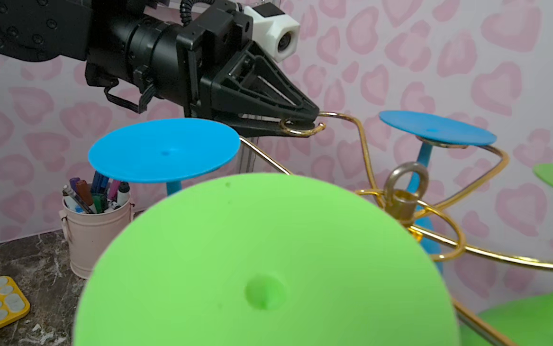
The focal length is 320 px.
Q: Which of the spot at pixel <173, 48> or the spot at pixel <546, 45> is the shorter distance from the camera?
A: spot at pixel <173, 48>
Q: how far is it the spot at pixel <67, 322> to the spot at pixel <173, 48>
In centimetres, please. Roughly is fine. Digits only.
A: 39
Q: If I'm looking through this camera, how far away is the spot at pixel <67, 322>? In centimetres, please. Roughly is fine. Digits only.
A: 41
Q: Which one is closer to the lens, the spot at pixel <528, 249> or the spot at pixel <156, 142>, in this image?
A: spot at pixel <156, 142>
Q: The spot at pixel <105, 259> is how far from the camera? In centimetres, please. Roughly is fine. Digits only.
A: 7
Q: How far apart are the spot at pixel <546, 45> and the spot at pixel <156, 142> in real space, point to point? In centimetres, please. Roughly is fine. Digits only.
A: 48
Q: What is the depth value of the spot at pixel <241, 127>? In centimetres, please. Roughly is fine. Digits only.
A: 25
